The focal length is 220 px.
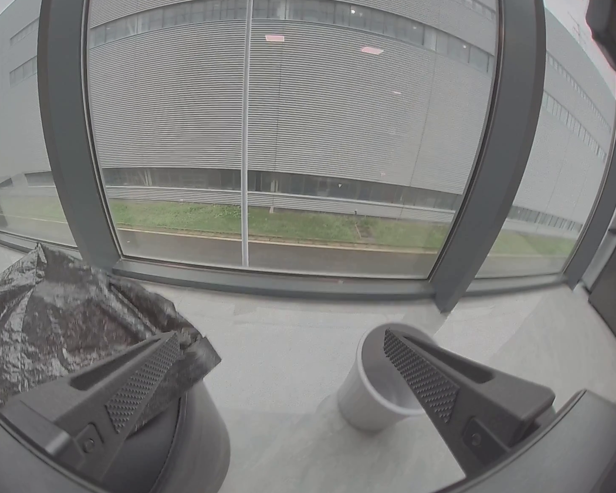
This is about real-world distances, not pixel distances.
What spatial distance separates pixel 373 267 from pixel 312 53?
770 mm

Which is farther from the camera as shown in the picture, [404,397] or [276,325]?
[276,325]

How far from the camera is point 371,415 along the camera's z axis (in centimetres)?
40.2

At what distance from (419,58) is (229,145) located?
24.75 inches

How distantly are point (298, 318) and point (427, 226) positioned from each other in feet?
1.933

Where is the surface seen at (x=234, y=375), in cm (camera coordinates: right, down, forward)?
(-19.8, 36.9, 55.3)

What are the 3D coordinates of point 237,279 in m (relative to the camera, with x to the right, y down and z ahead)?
(-0.259, 0.127, 0.792)

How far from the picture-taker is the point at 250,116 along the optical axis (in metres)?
0.532

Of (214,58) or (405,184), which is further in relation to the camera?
(405,184)

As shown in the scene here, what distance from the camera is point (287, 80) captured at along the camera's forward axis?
48.9 cm

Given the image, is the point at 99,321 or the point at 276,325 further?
the point at 276,325

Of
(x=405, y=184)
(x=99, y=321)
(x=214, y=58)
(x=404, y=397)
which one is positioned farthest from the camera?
(x=405, y=184)

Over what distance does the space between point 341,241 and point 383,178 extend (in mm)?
264

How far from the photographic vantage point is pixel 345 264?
2.821 ft

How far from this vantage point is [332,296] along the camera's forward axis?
0.827 metres

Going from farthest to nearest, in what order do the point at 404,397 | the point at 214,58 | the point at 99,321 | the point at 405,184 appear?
the point at 405,184 > the point at 404,397 > the point at 214,58 > the point at 99,321

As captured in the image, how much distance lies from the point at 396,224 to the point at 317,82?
54.5cm

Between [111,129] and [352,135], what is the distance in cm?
77.0

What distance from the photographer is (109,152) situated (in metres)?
0.507

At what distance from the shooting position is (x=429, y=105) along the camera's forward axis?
55.7 cm

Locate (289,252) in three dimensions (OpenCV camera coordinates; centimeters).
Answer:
(-6.8, 2.1, 80.2)

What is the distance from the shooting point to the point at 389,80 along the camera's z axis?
51.0cm

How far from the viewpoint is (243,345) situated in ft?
2.074
